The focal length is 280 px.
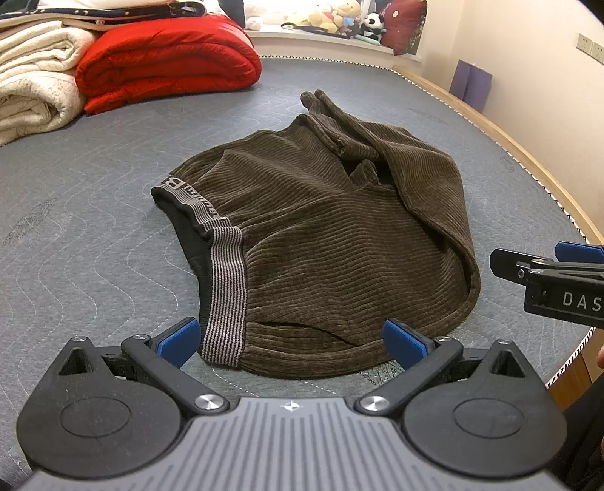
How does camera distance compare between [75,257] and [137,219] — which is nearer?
[75,257]

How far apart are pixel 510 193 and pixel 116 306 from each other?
89.0cm

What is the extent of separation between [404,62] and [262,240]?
5.471 ft

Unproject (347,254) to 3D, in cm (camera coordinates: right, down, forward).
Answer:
(6.8, 0.1, 35.3)

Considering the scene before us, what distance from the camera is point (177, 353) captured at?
108mm

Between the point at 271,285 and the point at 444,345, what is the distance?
9.50 inches

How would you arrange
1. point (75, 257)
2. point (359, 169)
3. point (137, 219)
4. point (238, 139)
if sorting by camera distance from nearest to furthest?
point (75, 257) → point (137, 219) → point (359, 169) → point (238, 139)

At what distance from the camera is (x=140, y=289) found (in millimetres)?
309

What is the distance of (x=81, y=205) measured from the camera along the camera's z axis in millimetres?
388

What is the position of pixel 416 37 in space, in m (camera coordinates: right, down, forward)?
(0.725, -1.272, 1.167)

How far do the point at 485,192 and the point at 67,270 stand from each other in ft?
2.793

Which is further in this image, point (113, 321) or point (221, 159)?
point (221, 159)

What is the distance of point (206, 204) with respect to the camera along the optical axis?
0.384 m

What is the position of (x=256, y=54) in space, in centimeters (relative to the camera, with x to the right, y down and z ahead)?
(-11.7, -62.6, 71.7)

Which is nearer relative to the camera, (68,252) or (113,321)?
(113,321)

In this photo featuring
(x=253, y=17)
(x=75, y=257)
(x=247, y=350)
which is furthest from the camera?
(x=253, y=17)

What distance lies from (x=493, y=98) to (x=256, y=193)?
1.600 m

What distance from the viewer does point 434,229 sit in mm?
419

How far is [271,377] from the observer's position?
26.1 cm

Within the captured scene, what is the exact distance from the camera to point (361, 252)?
35.2 cm

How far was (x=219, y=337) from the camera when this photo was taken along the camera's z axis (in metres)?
0.261

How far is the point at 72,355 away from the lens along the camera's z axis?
71 mm

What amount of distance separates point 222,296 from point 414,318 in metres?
0.222
